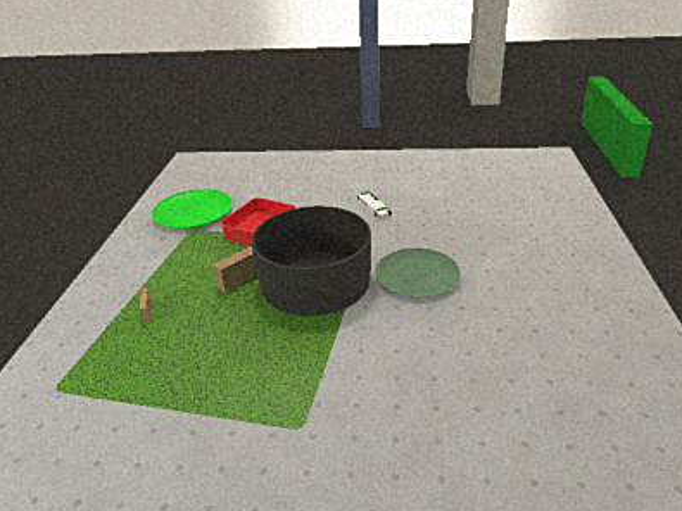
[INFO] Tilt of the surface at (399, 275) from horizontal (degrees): 0
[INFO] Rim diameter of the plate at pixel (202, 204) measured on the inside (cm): 16
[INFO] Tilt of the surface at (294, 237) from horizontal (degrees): 87
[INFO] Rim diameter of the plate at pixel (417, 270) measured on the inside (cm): 13
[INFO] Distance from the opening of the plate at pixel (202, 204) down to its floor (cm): 1
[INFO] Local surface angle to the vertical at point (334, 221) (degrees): 1
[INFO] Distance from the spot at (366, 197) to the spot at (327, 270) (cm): 37
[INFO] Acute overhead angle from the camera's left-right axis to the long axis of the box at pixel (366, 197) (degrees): 67
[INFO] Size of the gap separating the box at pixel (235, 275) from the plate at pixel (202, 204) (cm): 18
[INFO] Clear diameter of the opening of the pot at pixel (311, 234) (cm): 18
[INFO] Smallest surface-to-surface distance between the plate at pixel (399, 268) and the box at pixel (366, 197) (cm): 12
